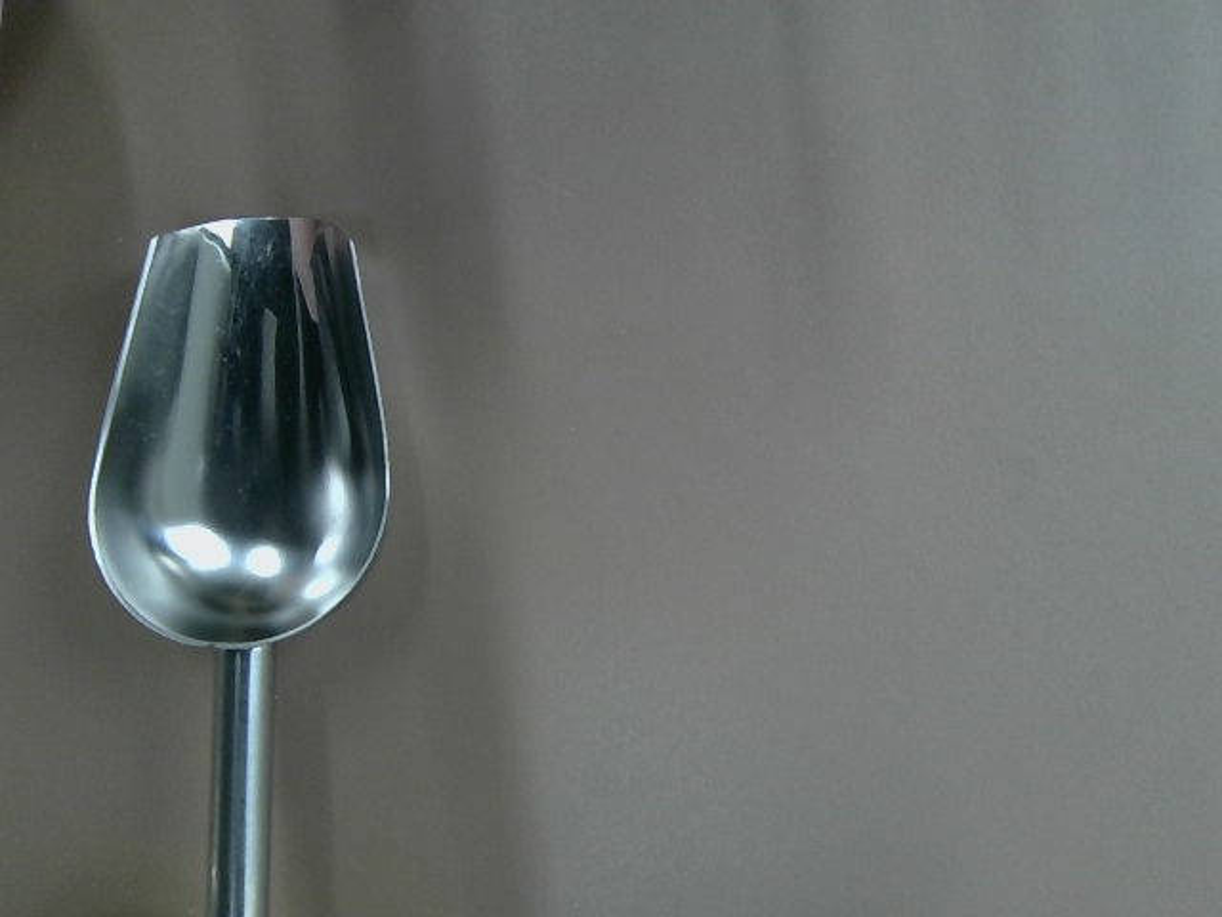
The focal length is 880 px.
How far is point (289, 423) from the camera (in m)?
0.30
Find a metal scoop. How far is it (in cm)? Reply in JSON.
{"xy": [239, 461], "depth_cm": 29.5}
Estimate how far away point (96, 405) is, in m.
0.32
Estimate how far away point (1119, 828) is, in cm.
33.0
